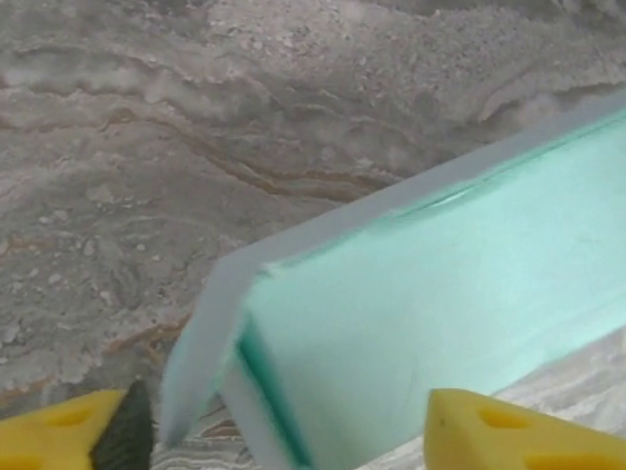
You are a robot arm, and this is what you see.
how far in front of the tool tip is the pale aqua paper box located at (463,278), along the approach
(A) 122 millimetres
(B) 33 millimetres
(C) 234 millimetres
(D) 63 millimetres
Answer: (B) 33 millimetres
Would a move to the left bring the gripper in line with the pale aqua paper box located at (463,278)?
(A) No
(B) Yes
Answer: (A) No
